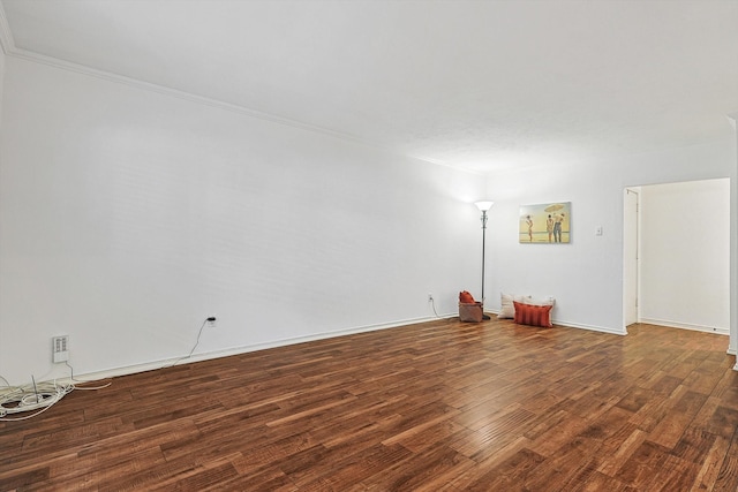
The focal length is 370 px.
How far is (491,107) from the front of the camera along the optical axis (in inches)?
142

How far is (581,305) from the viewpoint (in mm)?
5477

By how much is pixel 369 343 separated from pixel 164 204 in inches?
102

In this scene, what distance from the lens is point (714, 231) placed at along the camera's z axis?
5.32 m

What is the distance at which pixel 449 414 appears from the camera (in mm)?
2471

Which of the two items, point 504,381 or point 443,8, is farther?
point 504,381

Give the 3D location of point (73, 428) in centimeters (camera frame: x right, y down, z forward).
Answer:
(-180, 111, 223)

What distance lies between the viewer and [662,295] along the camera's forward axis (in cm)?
586

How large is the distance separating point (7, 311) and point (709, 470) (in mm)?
4520

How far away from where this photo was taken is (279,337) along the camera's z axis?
410cm

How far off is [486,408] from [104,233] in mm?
3315

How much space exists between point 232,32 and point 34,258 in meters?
2.26

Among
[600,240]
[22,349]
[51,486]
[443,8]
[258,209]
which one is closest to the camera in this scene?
[51,486]

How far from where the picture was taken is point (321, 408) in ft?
8.33

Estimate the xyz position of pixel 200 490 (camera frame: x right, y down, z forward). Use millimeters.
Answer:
(-767, 1110, 1671)

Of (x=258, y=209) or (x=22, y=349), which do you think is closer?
(x=22, y=349)

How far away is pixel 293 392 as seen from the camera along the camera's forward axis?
282 cm

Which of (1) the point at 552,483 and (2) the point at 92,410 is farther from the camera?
(2) the point at 92,410

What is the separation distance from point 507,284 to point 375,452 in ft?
16.2

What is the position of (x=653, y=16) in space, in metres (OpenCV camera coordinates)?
(1.65, -1.33, 2.14)

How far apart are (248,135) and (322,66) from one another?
54.7 inches

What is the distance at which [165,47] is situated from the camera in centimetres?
267

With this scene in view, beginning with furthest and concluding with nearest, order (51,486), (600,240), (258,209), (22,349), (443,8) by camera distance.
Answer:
(600,240), (258,209), (22,349), (443,8), (51,486)
